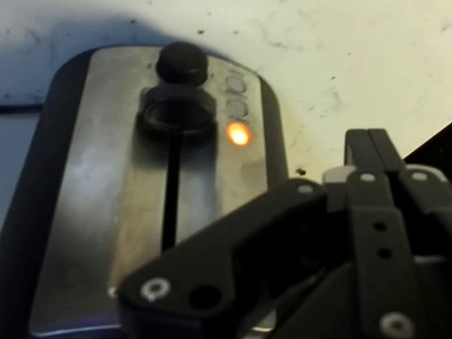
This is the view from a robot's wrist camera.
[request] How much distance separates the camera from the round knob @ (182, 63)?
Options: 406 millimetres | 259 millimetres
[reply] 259 millimetres
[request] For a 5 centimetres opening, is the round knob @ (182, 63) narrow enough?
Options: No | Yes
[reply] Yes
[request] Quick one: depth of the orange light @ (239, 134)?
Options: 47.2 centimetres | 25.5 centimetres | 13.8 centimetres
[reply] 25.5 centimetres
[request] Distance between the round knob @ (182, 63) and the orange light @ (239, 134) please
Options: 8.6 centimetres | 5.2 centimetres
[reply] 5.2 centimetres
